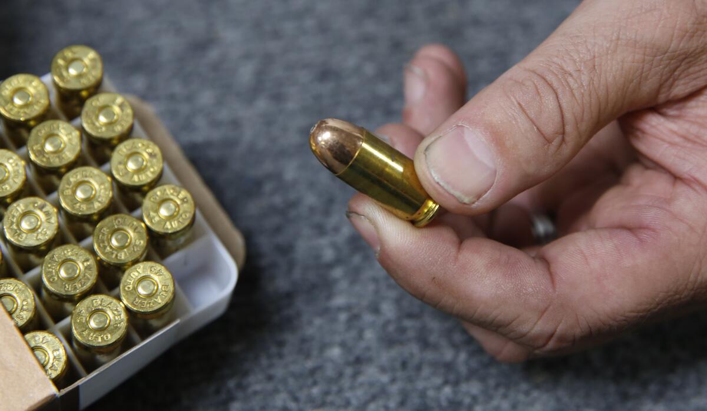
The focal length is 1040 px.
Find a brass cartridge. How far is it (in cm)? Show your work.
Pixel: (373, 169)
Opposite edges: (315, 126), (434, 216)
Span in the image = sqrt((434 - 315)**2 + (216 - 126)**2) = 149 px
Physical span ~ 3.0 cm
Depth = focal length * physical span / span in the image = 1040 * 3.0 / 149 = 20.9 cm
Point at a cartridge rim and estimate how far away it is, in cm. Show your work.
Pixel: (99, 322)
Opposite edges: (71, 329), (126, 315)
Span in the image = sqrt((126 - 71)**2 + (329 - 315)**2) = 57 px
Physical span ~ 1.2 cm
Depth = focal length * physical span / span in the image = 1040 * 1.2 / 57 = 21.9 cm
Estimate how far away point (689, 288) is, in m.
0.224
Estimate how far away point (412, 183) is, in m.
0.215
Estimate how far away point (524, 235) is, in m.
0.267
